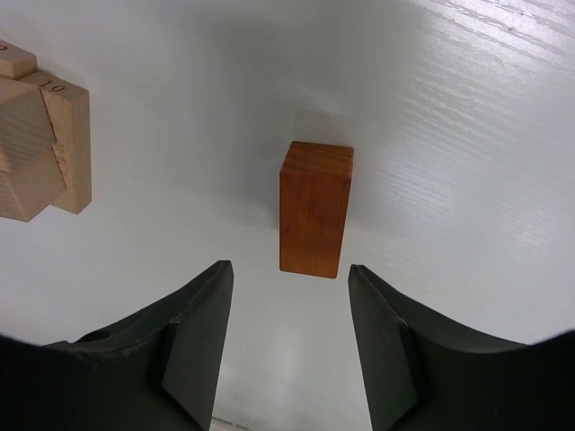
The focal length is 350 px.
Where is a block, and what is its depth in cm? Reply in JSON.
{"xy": [316, 170], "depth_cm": 14.4}
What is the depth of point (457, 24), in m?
0.126
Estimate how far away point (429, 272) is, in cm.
20.2
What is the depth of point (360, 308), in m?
0.122
